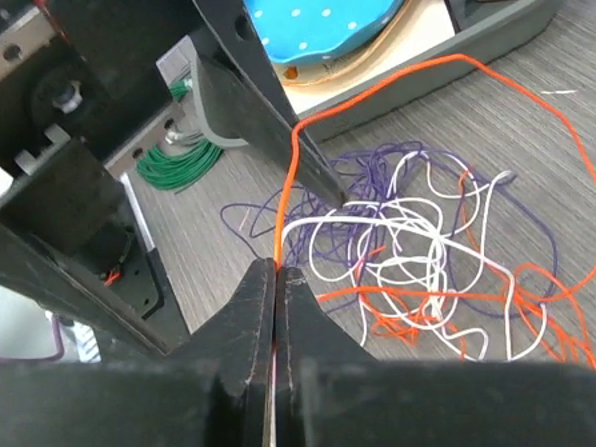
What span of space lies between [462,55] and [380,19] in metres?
0.073

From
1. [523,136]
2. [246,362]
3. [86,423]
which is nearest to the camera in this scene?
[86,423]

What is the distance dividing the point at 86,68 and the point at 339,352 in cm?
14.6

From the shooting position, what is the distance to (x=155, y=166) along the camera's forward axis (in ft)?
1.957

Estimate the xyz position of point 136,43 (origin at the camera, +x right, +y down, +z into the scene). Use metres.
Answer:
(-0.058, -0.065, 0.185)

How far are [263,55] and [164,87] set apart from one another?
0.053 meters

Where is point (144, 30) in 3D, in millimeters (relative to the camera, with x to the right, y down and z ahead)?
(-55, -70, 185)

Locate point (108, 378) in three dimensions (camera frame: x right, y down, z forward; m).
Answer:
(-0.012, 0.010, 0.034)

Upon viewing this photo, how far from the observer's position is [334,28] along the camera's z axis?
0.461 m

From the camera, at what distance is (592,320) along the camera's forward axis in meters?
0.333

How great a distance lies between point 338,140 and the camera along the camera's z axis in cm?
49.2

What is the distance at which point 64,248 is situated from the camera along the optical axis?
219mm

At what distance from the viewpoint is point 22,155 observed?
187 mm

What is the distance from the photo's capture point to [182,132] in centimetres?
59.8

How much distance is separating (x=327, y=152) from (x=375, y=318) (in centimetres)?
16.8

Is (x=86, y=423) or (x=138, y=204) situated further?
(x=138, y=204)

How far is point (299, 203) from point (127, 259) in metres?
0.204

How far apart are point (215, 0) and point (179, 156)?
42.0 centimetres

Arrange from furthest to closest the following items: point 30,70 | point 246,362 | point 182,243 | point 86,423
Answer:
point 182,243
point 30,70
point 246,362
point 86,423

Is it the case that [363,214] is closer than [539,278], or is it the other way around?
[539,278]

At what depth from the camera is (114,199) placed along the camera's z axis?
22.5 centimetres

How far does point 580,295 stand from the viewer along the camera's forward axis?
0.342m
